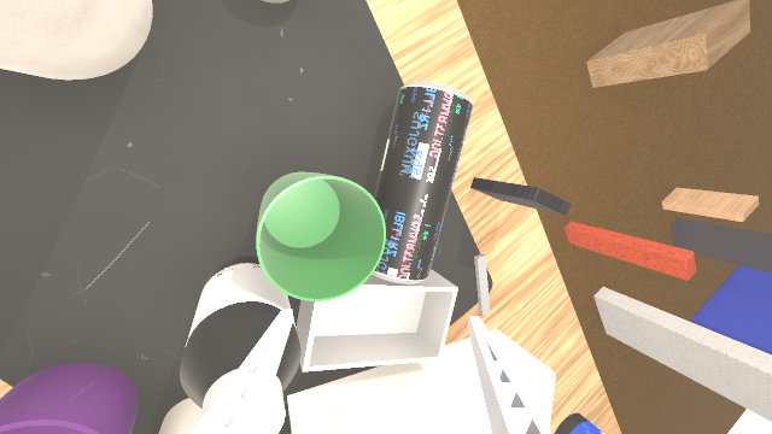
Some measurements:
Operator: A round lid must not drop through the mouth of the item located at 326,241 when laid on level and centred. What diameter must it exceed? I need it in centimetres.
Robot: 6.3 cm
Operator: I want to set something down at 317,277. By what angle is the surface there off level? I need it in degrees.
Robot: 87°
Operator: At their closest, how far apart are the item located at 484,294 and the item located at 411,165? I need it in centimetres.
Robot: 7.3 cm
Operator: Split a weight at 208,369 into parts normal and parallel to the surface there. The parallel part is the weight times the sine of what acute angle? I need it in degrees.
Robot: 60°
